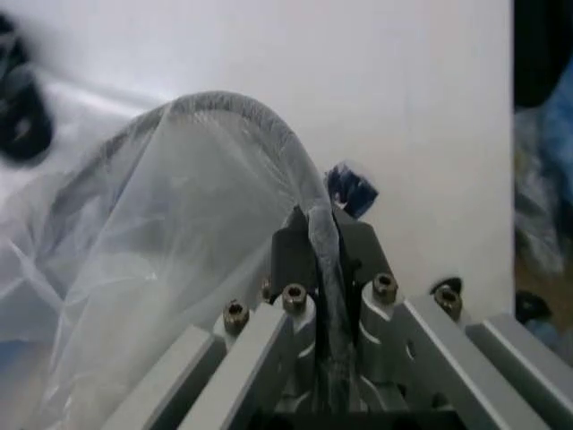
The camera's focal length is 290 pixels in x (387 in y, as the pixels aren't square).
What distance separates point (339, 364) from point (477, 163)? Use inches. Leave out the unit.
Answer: 14.8
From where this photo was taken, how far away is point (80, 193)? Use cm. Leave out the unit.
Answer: 17.6
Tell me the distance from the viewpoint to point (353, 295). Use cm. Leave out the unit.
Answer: 9.0
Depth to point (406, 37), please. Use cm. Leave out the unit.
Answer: 31.5
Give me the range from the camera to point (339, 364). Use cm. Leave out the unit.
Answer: 9.6
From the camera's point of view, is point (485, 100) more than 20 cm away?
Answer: Yes
